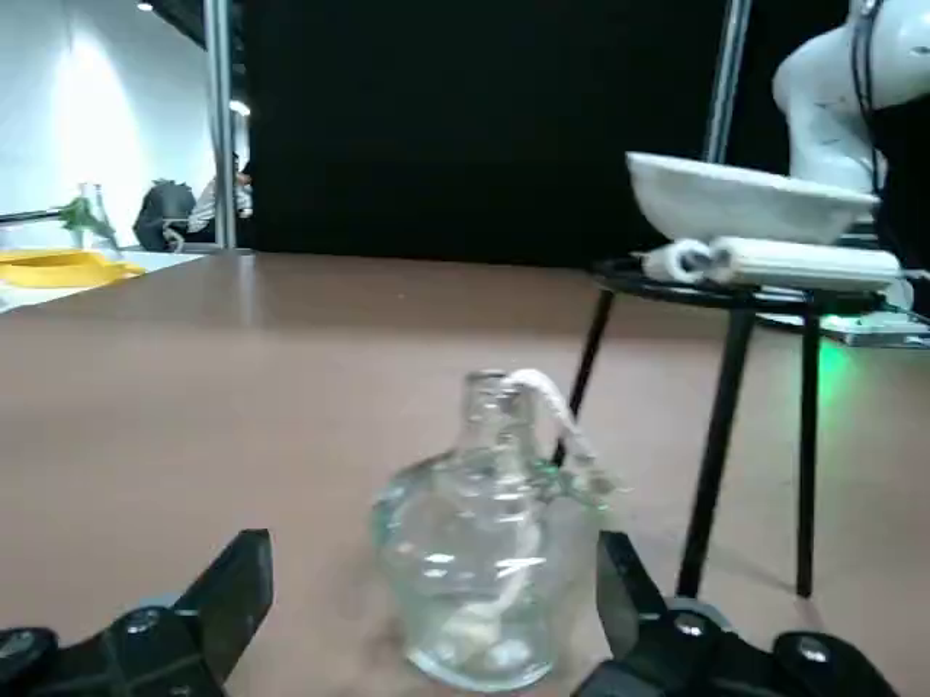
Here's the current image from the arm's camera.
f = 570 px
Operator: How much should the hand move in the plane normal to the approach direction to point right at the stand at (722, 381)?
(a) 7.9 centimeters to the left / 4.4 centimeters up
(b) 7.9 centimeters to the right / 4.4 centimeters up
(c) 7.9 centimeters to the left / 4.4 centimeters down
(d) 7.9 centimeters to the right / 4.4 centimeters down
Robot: b
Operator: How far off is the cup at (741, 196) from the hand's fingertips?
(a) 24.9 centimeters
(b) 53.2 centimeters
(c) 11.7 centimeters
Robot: c
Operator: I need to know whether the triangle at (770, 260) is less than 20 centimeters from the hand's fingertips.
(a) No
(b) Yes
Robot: b
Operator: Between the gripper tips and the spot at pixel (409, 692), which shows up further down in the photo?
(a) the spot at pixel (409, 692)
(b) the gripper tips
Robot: a
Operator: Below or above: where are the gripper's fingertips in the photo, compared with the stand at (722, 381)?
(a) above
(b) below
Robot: b
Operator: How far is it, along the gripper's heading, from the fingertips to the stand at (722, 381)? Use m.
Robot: 0.006 meters
